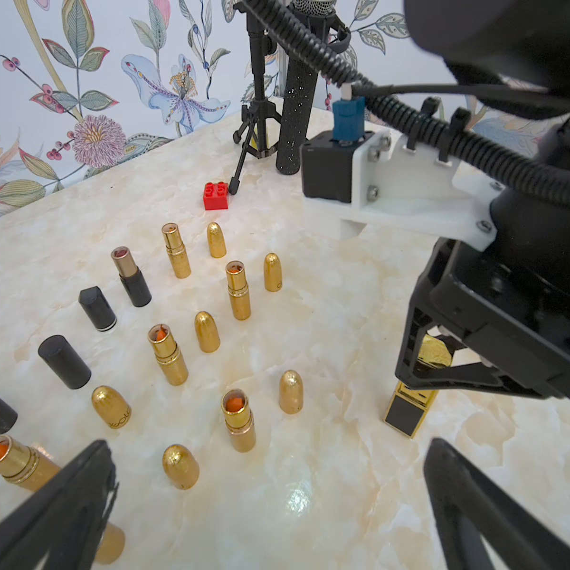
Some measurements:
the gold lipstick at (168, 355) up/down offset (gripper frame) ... 73 millimeters down
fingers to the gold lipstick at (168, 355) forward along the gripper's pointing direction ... 132 millimeters
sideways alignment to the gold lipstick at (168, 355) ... 78 millimeters to the left
